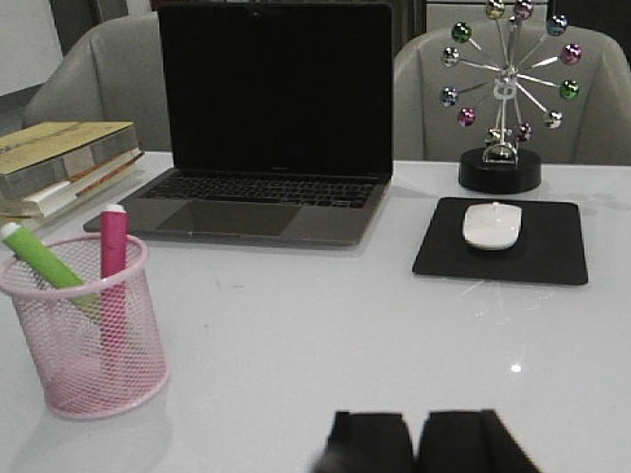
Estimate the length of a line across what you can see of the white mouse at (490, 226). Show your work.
Real size ~ 5.8 cm
Opposite edges: (463, 226), (520, 226)
Apparent size = 520 - 463 = 57 px
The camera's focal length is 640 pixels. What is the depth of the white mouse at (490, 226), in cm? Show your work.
Depth = focal length * real size / apparent size = 640 * 5.8 / 57 = 65.1 cm
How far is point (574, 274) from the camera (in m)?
0.596
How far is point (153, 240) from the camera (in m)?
0.679
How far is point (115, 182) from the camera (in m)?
0.839
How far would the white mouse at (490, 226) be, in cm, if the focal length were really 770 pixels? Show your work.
Depth = focal length * real size / apparent size = 770 * 5.8 / 57 = 78.4 cm
